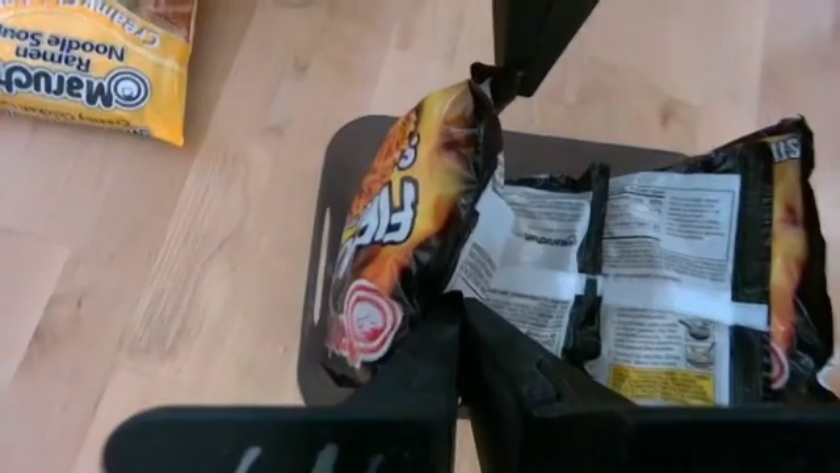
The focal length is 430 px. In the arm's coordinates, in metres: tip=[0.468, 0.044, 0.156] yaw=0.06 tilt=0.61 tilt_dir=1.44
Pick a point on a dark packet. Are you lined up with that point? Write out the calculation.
Dark packet: at (399, 237)
Where the gripper would land if lowered straight down: (408, 334)
Offset right in the image: about -0.017 m
Offset up in the image: about 0.021 m
Image right, in the arm's axes = (cos(yaw), sin(yaw)) = (cos(0.06), sin(0.06)) = (0.998, 0.060)
Image up, in the arm's axes = (-sin(yaw), cos(yaw)) = (-0.060, 0.998)
Move = offset right * image right + offset up * image up = -0.017 * (0.998, 0.060) + 0.021 * (-0.060, 0.998) = (-0.018, 0.020) m
Target = tip + move = (0.468, 0.044) + (-0.018, 0.020) = (0.450, 0.064) m
Length of the move = sqrt((-0.018)^2 + 0.020^2) = 0.027 m
Lined up (within 0.02 m)? 0.027 >= 0.02, so no
